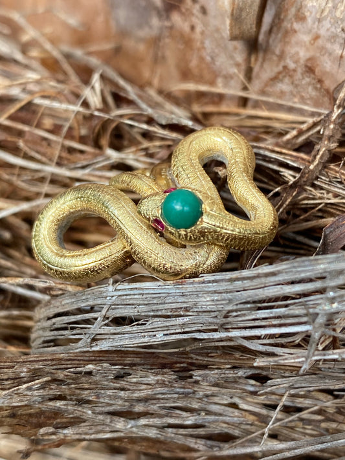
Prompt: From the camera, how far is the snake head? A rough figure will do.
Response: 100 millimetres.

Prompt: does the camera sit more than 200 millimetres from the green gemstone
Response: No.

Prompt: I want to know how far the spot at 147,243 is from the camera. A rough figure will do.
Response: 105 millimetres.

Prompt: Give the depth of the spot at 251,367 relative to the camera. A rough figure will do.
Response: 106 millimetres.

